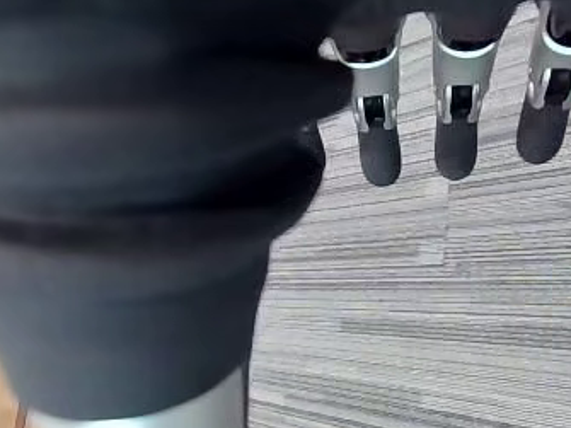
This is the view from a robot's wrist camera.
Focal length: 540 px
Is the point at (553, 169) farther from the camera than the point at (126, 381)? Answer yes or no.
yes
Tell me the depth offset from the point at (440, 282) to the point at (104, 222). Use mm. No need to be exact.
-622 mm
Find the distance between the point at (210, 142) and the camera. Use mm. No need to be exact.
58 mm
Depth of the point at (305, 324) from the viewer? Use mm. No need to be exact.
848 mm
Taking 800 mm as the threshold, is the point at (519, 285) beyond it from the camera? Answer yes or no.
no
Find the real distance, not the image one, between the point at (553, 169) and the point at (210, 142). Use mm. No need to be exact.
643 mm
